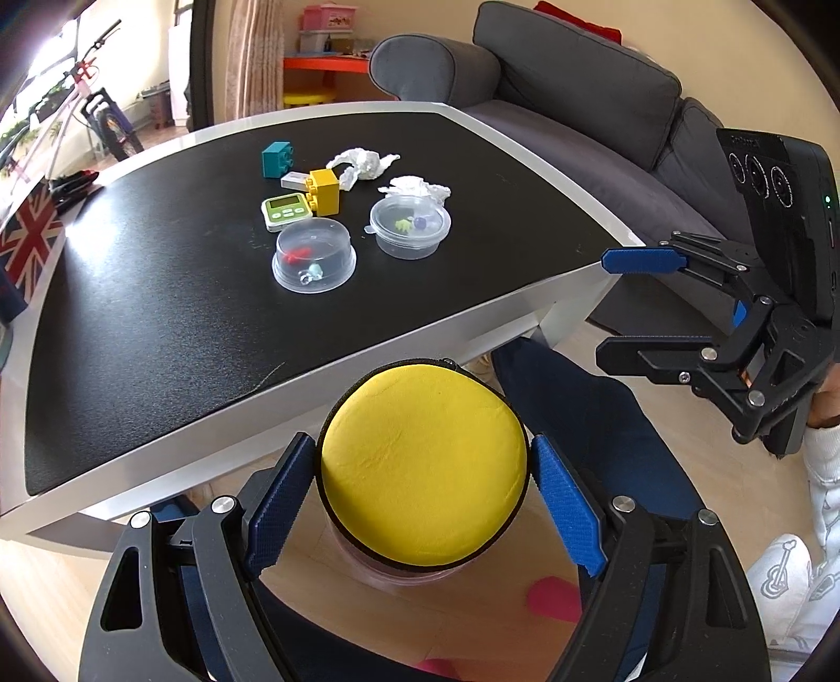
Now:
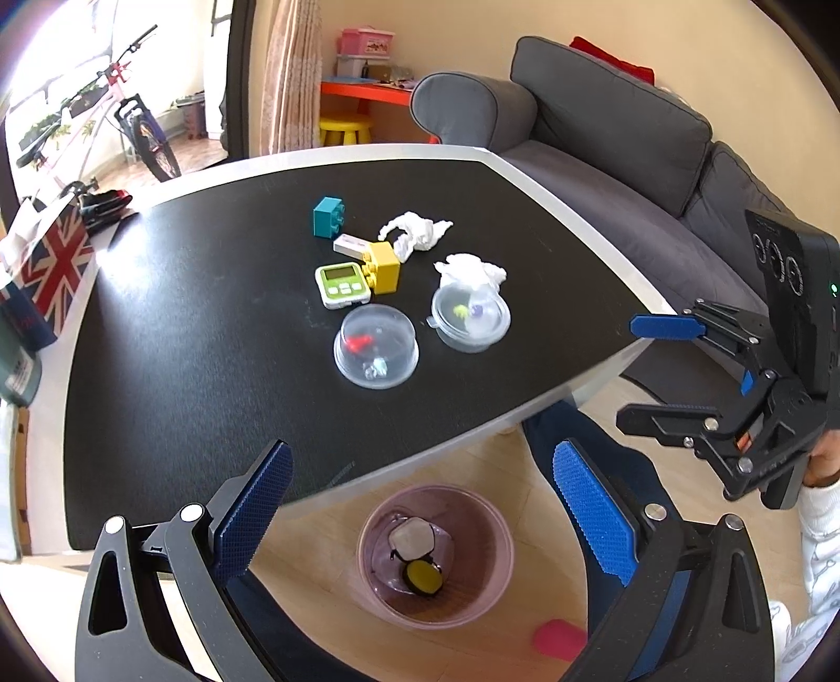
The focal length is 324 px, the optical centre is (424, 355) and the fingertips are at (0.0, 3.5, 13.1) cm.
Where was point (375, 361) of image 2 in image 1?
[310, 267]
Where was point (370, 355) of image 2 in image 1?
[305, 262]
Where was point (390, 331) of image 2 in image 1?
[325, 238]
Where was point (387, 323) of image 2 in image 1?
[323, 232]
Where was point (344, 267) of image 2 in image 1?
[288, 197]
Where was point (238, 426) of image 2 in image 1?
[176, 341]
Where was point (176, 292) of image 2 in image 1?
[134, 241]
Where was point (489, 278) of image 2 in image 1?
[431, 192]
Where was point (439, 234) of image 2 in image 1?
[385, 165]
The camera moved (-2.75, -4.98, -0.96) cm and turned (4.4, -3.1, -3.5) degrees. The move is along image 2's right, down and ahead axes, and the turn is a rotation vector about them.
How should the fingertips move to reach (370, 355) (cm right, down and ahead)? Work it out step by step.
Match in image 1: (305, 262)
Lens distortion: too large to triangulate
Depth by eye ≈ 21.8 cm
Right of the camera = (x - centre x) * depth / focal length = (370 - 424) * 21.8 / 324 = -3.6 cm
Down from the camera = (y - centre y) * depth / focal length = (355 - 355) * 21.8 / 324 = 0.0 cm
Offset = (right, down, depth) - fingertips = (-3.6, 0.0, 21.8) - (0.0, 3.5, 13.1) = (-3.6, -3.5, 8.7) cm
Between the fingers? no
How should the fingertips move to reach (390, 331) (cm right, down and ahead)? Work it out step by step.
Match in image 1: (325, 238)
Lens distortion: too large to triangulate
Depth by eye ≈ 22.9 cm
Right of the camera = (x - centre x) * depth / focal length = (390 - 424) * 22.9 / 324 = -2.4 cm
Down from the camera = (y - centre y) * depth / focal length = (331 - 355) * 22.9 / 324 = -1.7 cm
Offset = (right, down, depth) - fingertips = (-2.4, -1.7, 22.9) - (0.0, 3.5, 13.1) = (-2.4, -5.2, 9.8) cm
Between the fingers? no
